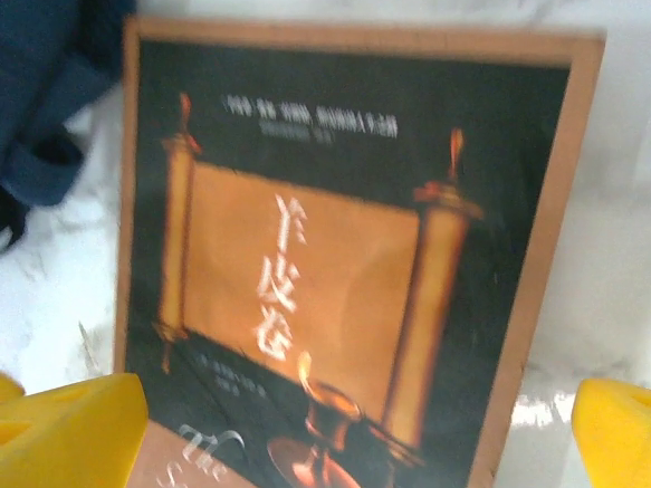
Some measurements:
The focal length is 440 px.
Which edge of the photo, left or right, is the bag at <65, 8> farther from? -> right
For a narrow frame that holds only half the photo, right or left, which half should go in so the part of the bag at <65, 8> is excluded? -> right
